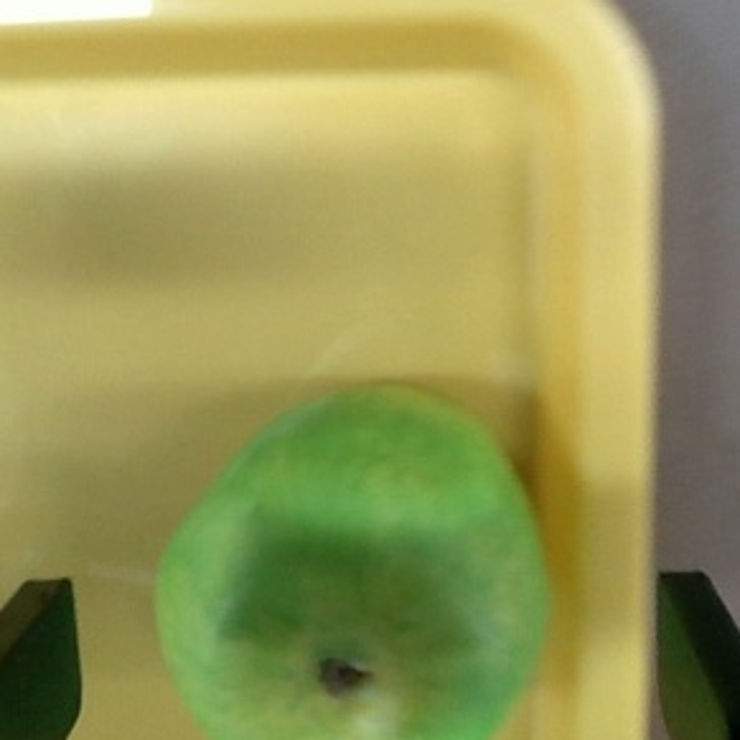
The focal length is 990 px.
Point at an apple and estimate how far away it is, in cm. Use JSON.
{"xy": [357, 598], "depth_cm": 16.8}
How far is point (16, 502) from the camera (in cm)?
25.3
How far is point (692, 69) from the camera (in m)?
0.214
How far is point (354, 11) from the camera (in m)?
0.195
